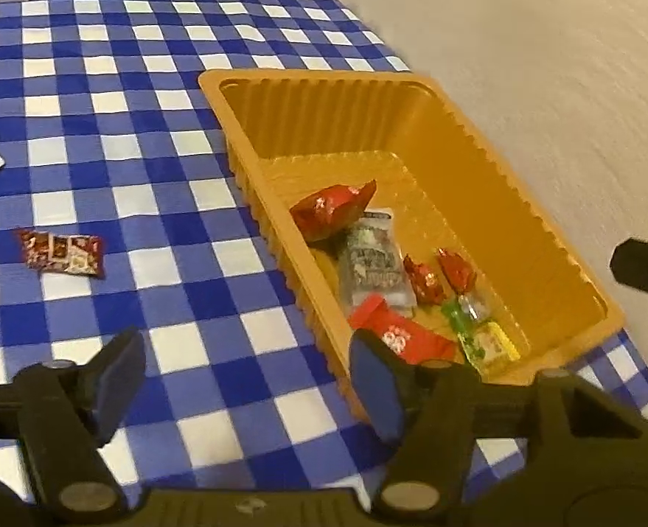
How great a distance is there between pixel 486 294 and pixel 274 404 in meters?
0.190

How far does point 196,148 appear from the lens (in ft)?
1.305

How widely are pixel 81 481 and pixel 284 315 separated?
0.268 metres

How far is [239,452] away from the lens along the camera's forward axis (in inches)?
10.47

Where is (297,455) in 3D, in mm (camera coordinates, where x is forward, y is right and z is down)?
(276, -12, 100)

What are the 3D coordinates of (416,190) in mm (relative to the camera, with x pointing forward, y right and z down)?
(452, 77, -60)

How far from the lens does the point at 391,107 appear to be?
1.460 feet

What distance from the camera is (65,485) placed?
0.061 m

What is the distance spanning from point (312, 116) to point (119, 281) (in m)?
0.197

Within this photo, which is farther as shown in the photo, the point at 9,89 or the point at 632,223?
the point at 632,223

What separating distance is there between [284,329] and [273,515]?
264 mm

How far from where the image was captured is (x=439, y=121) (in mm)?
438

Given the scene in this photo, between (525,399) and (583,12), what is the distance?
1.418 feet

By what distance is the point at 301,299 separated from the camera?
326mm

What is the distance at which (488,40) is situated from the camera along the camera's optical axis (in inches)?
19.66

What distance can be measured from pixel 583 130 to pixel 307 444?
0.350 metres

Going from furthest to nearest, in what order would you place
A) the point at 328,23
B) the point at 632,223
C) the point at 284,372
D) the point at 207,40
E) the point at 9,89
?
the point at 328,23 → the point at 207,40 → the point at 632,223 → the point at 9,89 → the point at 284,372

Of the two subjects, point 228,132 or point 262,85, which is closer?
point 228,132

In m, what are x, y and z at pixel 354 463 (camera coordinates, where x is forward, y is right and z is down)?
(0.283, 0.018, 0.108)

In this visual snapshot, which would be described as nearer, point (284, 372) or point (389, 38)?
point (284, 372)

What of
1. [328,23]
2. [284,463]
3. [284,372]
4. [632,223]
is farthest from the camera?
[328,23]

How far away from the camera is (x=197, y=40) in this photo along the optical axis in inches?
19.47

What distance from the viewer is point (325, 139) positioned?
432 millimetres
